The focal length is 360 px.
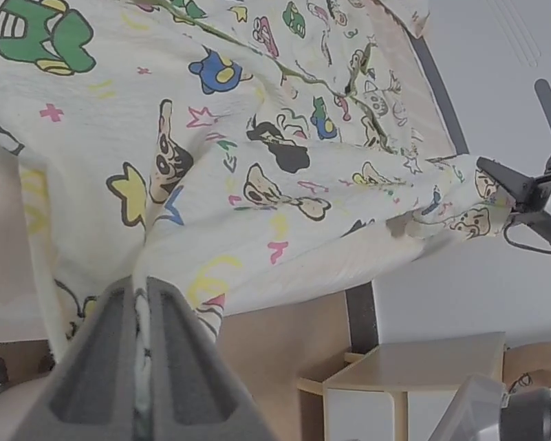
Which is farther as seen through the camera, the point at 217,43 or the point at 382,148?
the point at 382,148

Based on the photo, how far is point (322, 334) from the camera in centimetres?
109.9

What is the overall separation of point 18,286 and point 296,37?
36.3cm

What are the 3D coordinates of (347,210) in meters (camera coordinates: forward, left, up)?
(0.238, -0.045, 0.005)

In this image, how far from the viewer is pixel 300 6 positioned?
395mm

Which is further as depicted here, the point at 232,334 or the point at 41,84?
the point at 232,334

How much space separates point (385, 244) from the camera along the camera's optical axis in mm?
453

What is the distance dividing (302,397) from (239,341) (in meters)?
0.28

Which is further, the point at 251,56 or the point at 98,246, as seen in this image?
the point at 251,56

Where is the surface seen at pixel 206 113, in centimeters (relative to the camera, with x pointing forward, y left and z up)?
(19.6, 3.8, 6.0)

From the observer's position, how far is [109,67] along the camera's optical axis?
14.3 centimetres

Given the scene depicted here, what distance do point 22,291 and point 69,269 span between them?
4.7cm

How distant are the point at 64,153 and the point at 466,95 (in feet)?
3.55

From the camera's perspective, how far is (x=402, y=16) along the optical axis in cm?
88.0

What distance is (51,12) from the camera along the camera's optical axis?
118 mm

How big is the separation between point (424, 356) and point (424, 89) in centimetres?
65.0

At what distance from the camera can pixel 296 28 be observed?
14.85 inches

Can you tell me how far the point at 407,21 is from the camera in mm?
910

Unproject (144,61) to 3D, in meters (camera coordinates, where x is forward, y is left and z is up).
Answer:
(0.160, 0.064, 0.079)

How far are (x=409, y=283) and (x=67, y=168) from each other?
1118mm

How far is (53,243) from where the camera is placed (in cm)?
10.6

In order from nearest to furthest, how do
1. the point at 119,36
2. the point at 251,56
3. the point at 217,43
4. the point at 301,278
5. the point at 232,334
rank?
the point at 119,36 → the point at 217,43 → the point at 251,56 → the point at 301,278 → the point at 232,334

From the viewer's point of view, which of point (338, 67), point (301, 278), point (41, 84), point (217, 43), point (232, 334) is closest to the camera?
point (41, 84)
